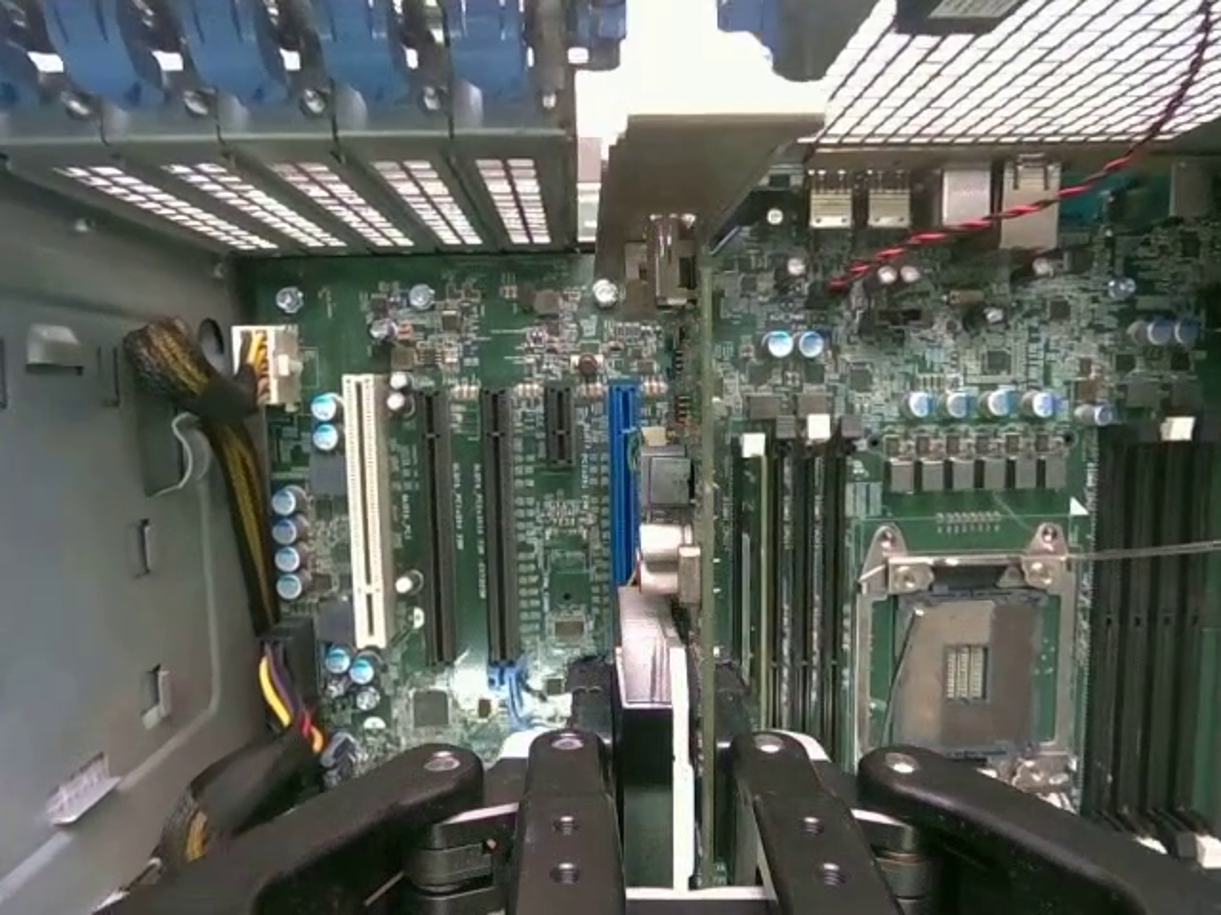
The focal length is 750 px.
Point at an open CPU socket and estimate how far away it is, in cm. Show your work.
Pixel: (962, 670)
Endpoints: (857, 655), (1075, 655)
Span in pixels = 1075 - 857 = 218 px
Real span: about 7.6 cm
Depth = focal length * real span / span in pixels = 750 * 7.6 / 218 = 26.1 cm
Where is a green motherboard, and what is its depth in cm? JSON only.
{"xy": [514, 345], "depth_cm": 24.2}
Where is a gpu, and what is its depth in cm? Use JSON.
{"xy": [649, 687], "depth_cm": 12.4}
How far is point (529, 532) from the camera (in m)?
0.25
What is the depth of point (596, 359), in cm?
24.3
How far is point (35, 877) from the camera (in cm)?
14.8
